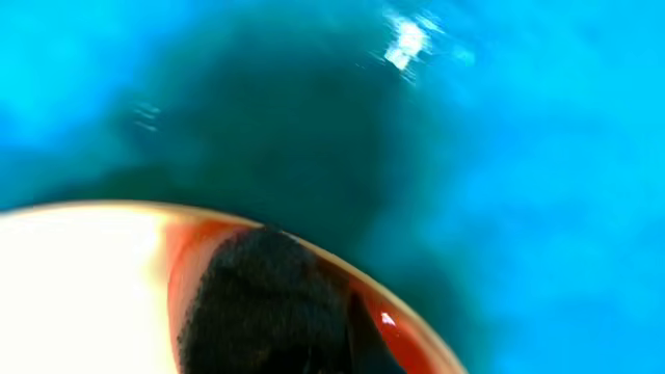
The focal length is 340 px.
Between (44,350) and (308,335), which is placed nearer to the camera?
(308,335)

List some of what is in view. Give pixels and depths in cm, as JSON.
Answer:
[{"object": "dark wad", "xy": [269, 301], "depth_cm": 8.3}]

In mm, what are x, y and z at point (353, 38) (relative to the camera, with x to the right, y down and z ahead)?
(6, -37, 85)

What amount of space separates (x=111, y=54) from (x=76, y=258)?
64 millimetres

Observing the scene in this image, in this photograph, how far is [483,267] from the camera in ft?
0.34

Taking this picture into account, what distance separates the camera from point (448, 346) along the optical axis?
4.35 inches

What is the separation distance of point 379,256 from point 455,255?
23mm

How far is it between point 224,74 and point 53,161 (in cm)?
5.7

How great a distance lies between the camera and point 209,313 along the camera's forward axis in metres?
0.09

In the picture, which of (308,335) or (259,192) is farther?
(259,192)

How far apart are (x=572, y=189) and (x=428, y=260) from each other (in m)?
0.04

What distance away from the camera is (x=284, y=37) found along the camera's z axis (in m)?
0.09

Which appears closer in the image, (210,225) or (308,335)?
(308,335)

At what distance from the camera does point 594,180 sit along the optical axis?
93 millimetres

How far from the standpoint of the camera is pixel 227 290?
88mm

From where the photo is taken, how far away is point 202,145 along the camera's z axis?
94 millimetres

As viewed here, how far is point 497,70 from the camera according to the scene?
0.283ft

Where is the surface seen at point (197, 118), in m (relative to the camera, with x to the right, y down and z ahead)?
(-0.036, -0.018, 0.092)
